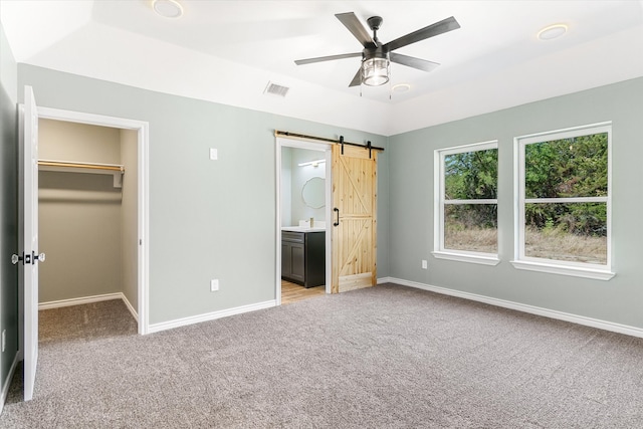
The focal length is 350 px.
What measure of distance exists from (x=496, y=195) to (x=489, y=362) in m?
2.37

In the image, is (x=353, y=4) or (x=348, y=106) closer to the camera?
(x=353, y=4)

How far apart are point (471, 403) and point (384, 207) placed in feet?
12.1

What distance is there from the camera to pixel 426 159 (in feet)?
16.9

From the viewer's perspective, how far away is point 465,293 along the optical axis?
185 inches

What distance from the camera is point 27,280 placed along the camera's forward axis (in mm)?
2219

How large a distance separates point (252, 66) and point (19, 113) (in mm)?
2048

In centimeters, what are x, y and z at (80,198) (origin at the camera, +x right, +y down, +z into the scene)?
(-312, -21, 454)

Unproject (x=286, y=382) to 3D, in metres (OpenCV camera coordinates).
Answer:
(-0.24, 1.18, 2.46)

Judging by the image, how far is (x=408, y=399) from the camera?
2.23 m

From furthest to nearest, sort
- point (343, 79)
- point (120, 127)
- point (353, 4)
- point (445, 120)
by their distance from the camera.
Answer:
point (445, 120)
point (343, 79)
point (120, 127)
point (353, 4)

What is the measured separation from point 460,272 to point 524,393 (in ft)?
8.32

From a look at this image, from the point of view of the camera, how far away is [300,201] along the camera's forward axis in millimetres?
6871

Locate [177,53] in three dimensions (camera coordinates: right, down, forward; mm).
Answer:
(-1334, -1488, 3234)

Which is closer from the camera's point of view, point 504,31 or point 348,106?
point 504,31

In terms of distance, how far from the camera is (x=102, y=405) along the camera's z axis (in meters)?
2.18

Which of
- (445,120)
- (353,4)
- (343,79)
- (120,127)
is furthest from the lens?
(445,120)

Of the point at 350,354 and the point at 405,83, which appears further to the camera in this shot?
the point at 405,83

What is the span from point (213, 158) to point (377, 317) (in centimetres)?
253

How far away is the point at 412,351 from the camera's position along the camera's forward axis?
2.98 m

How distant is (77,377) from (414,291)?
4014 millimetres

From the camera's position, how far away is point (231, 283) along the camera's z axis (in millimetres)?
4012

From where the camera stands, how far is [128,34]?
115 inches
